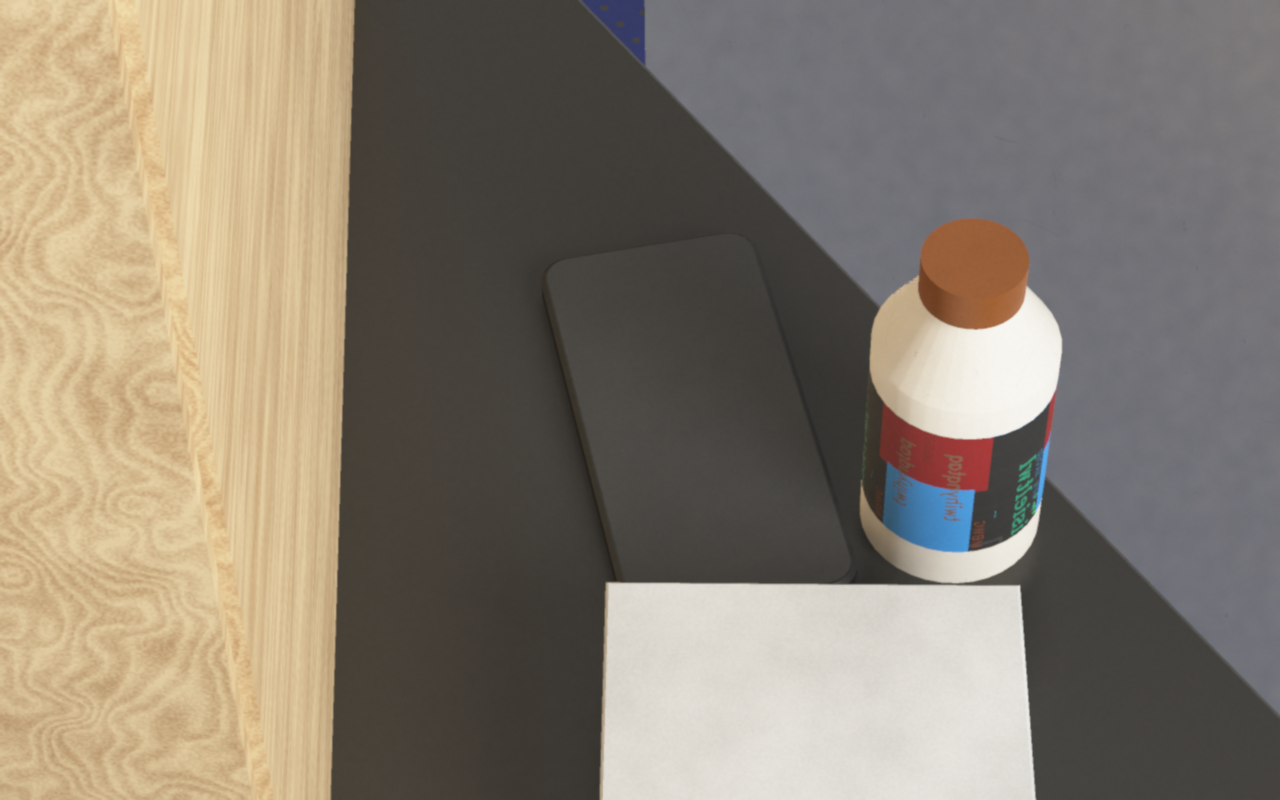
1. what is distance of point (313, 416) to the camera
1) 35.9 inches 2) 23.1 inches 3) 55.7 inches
1) 35.9 inches
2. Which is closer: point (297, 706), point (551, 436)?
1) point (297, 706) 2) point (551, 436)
1) point (297, 706)
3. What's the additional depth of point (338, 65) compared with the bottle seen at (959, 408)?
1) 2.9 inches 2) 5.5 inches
2) 5.5 inches
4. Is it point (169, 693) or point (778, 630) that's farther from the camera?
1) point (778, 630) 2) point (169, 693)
1) point (778, 630)
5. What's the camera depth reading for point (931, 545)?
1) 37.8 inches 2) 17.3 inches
1) 37.8 inches
